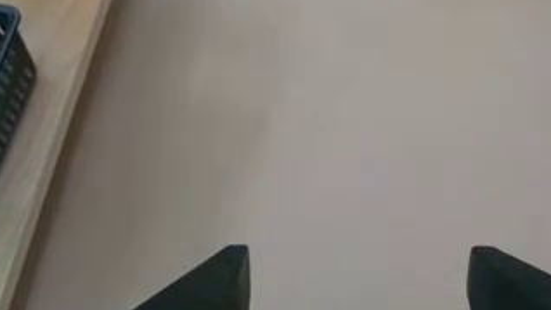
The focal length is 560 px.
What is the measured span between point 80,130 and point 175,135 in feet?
0.228

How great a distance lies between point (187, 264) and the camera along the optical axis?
0.369 metres

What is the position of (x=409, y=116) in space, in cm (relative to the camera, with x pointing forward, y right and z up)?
(38.4, 9.3, 2.6)

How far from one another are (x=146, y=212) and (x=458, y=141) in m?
0.216

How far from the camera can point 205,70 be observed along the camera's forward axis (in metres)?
0.412

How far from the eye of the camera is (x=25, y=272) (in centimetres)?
37.9

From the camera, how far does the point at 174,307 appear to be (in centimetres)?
7.7

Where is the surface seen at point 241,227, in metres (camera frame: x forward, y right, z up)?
(0.372, -0.022, -0.048)

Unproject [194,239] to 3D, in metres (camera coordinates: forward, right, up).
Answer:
(0.373, -0.052, -0.056)

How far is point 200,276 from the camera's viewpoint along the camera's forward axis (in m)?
0.090

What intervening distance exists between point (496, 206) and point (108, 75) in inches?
11.35

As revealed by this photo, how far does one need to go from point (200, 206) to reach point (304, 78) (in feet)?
0.380

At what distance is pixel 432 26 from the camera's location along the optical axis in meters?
0.405

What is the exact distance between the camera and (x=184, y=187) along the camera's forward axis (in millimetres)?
385

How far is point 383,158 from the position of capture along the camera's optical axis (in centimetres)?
37.7

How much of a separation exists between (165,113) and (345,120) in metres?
0.127

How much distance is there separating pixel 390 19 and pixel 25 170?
0.268m

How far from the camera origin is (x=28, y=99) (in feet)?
1.194
